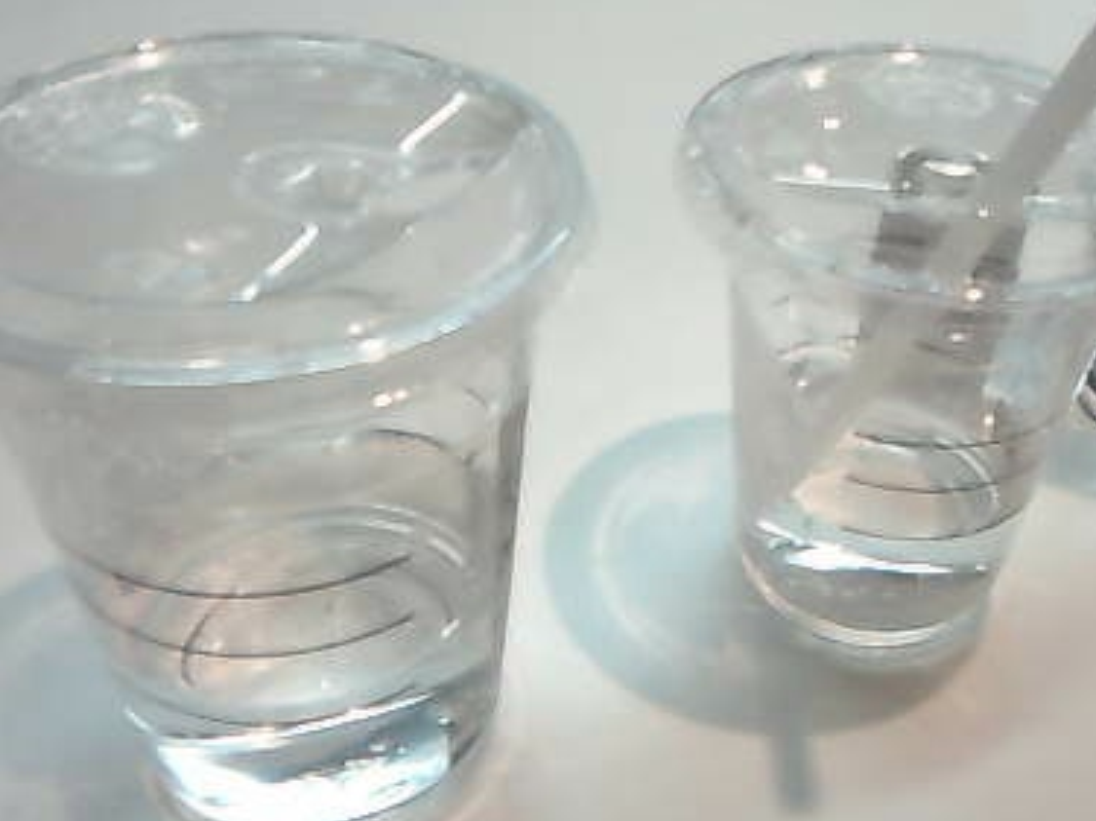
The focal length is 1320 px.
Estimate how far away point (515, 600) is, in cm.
29.5
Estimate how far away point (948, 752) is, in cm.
27.1
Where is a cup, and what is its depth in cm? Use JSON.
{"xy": [238, 276], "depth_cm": 17.7}
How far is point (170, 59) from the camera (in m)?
0.210
